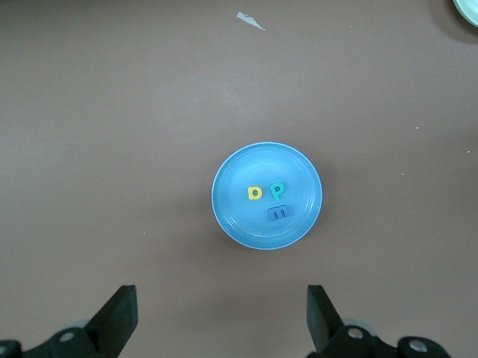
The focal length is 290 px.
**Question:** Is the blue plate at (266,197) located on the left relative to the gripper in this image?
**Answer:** no

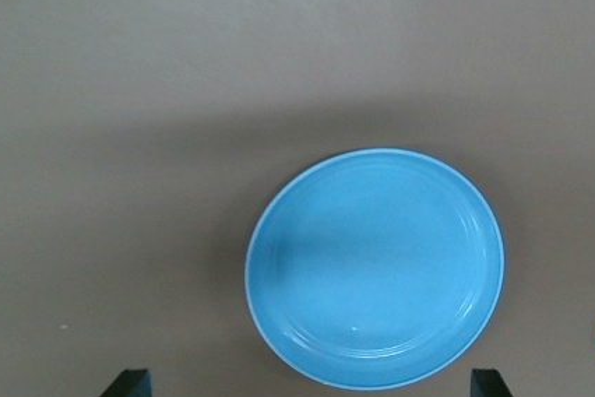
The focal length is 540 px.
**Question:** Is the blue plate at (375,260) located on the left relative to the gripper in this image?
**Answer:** no

